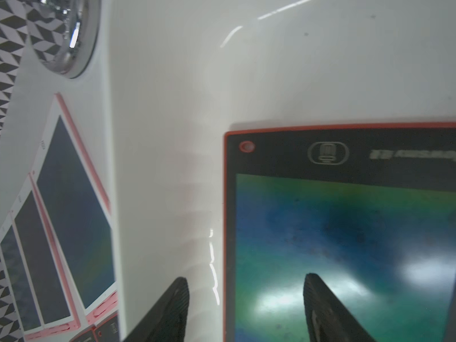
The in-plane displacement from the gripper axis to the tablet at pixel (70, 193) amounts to 8.7 inches left and 2.1 inches down.
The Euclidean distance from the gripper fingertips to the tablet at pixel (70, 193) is 11.1 inches.
